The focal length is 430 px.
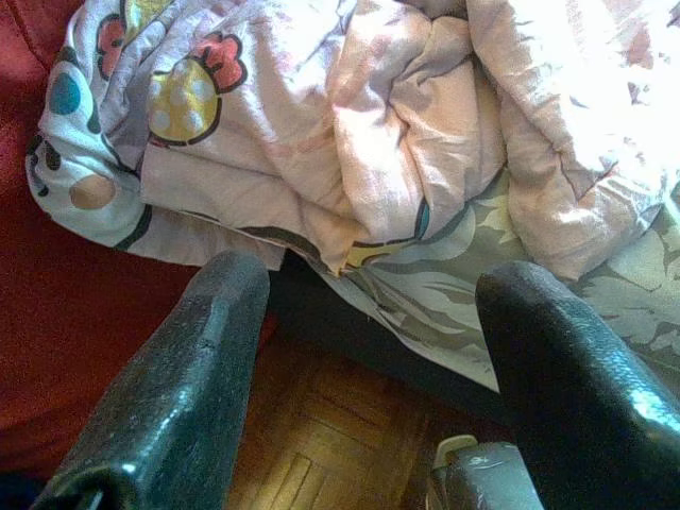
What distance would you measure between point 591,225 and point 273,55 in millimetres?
225

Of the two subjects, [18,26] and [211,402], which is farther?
[18,26]

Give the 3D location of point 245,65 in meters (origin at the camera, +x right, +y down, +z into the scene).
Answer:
(-0.064, -0.131, 0.288)

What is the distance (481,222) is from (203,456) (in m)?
0.265

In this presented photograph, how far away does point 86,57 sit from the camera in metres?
0.294

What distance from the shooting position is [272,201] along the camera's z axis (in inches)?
12.34

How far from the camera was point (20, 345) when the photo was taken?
0.365m

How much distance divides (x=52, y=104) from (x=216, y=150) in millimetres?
112

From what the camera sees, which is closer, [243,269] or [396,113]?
[243,269]

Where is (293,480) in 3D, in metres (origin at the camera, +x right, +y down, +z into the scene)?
(-0.064, 0.294, 0.576)

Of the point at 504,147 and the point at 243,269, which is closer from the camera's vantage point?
the point at 243,269

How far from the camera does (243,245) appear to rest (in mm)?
367

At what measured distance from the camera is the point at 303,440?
0.600 metres

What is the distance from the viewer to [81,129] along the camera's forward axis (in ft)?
0.961

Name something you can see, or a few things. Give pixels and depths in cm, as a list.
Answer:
- pink quilt (425, 118): 27.2 cm

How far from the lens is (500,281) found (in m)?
0.092

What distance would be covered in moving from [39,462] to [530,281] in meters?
0.530

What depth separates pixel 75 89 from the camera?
289 millimetres
